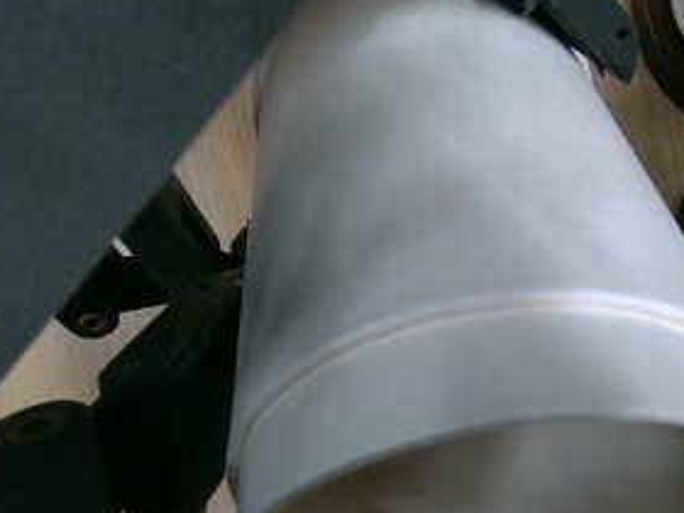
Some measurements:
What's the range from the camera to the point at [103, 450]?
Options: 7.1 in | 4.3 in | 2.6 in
2.6 in

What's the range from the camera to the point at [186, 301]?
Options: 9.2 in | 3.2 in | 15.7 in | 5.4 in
3.2 in

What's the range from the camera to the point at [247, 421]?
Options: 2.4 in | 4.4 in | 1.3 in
2.4 in

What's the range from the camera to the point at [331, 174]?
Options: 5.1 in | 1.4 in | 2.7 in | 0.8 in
2.7 in

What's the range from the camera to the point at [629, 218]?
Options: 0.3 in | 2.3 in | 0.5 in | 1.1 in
2.3 in

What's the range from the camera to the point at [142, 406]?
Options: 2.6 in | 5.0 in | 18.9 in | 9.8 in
2.6 in

